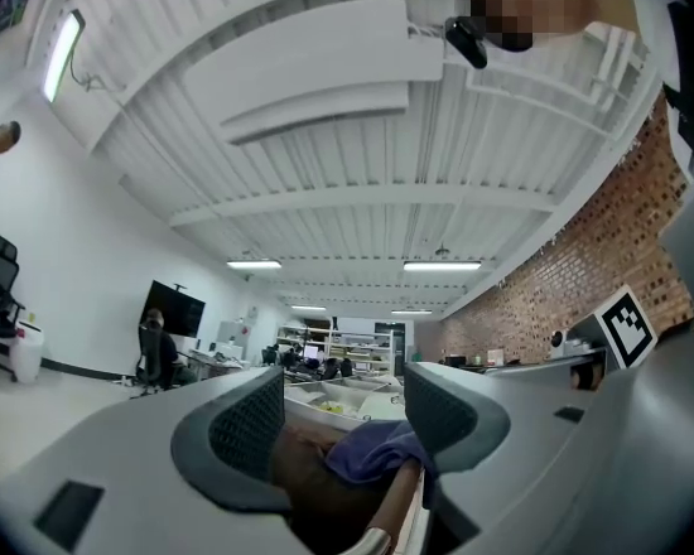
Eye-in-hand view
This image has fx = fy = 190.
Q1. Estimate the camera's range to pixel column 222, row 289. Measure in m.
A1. 4.178

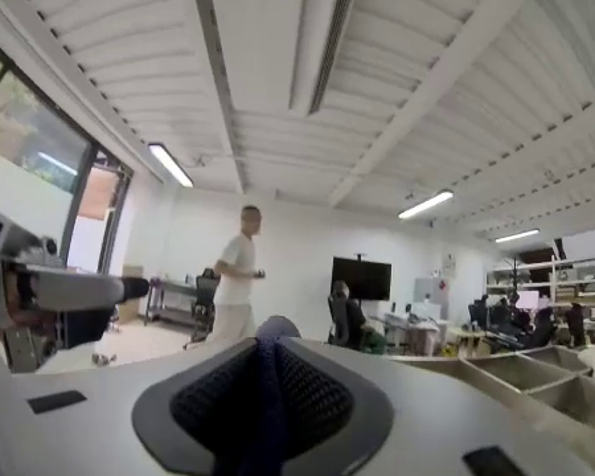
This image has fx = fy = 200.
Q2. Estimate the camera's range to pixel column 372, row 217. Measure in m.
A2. 4.322

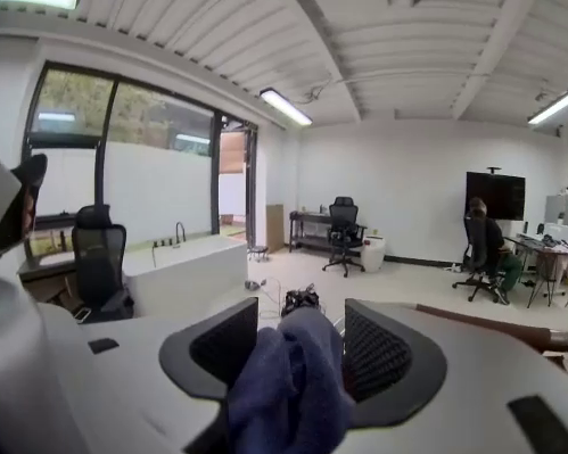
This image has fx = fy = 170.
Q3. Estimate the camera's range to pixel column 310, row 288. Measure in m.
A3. 2.167

